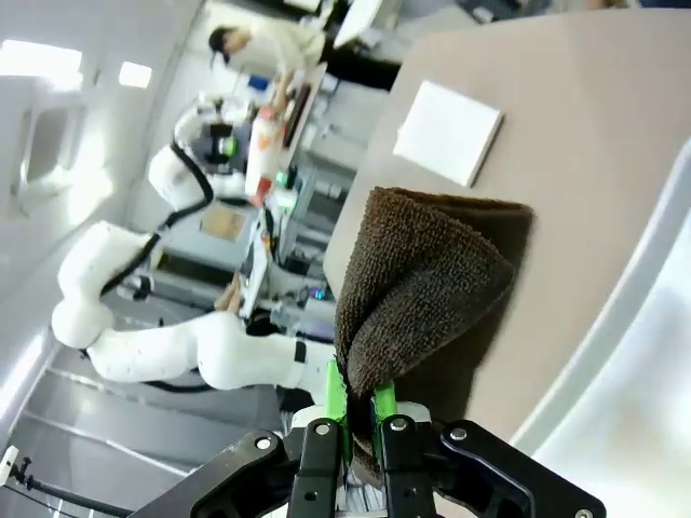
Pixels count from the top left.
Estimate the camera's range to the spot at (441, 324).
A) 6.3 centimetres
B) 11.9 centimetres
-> B
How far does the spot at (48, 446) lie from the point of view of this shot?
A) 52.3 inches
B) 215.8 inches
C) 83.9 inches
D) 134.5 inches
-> C
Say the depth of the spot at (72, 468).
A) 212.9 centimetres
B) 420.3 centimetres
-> A
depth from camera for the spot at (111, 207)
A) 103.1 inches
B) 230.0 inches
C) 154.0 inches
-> C
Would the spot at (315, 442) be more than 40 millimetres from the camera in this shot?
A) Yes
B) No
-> A
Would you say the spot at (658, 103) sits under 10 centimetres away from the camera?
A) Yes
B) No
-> B
